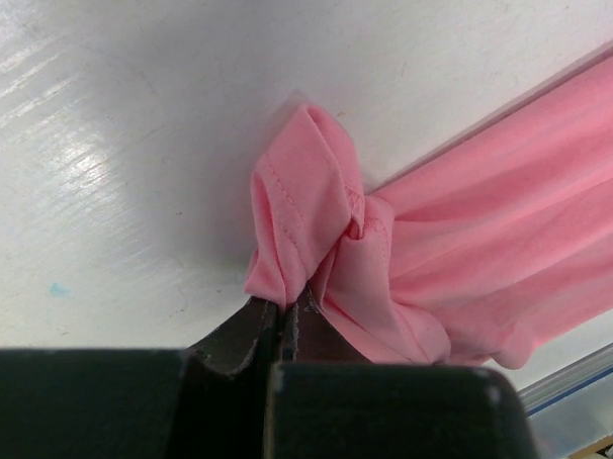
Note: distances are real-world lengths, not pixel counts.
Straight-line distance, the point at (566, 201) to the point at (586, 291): 83 millimetres.
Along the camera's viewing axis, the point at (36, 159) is 97 millimetres out.
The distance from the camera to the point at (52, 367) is 33 millimetres.
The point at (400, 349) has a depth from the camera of 176 millimetres.
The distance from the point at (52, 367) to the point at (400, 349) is 162 millimetres.
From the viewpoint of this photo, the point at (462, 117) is 132 millimetres away.
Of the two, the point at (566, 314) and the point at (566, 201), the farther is the point at (566, 314).
